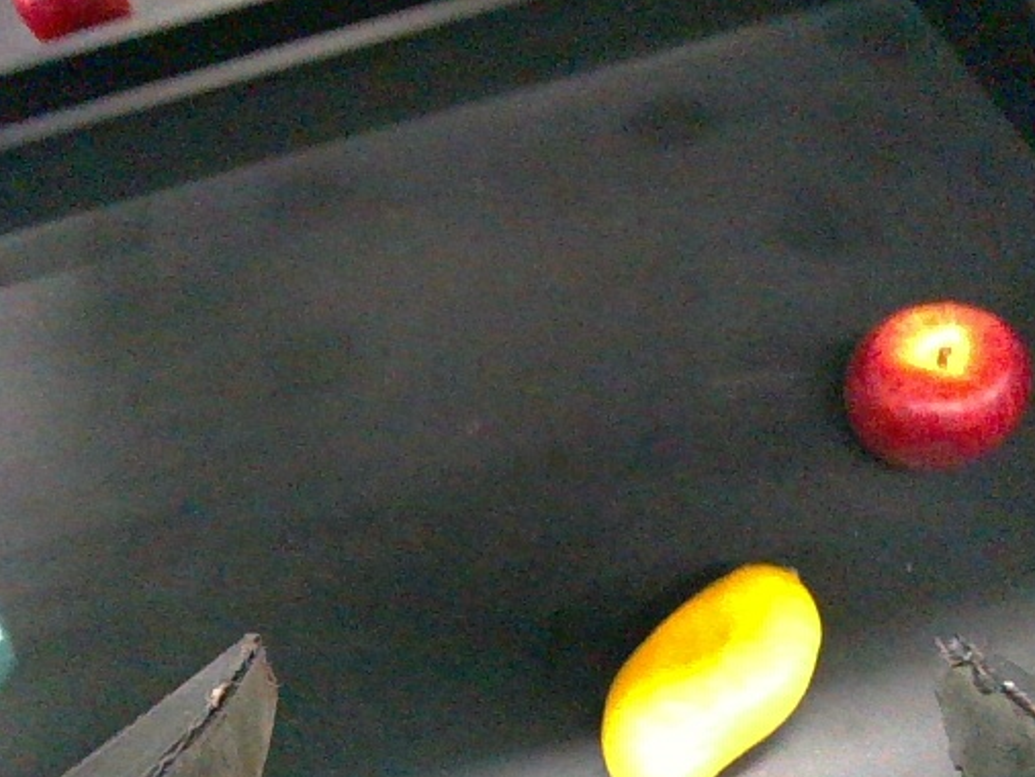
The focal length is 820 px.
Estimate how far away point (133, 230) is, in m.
0.615
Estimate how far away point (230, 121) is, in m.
0.584
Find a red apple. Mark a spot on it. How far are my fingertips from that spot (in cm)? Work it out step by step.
Where the fingertips would meet: pixel (586, 657), depth ~ 10.0 cm
Red apple: pixel (935, 381), depth ~ 37.9 cm
Ahead = object depth - fingertip depth = 37.9 - 10.0 = 27.9 cm
Right of the fingertips ~ 18.6 cm
Down from the fingertips ~ -6.6 cm
Straight-line distance = sqrt(ahead**2 + right**2 + down**2) = sqrt(27.9**2 + 18.6**2 + (-6.6)**2) = 34.2 cm
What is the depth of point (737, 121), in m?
0.556
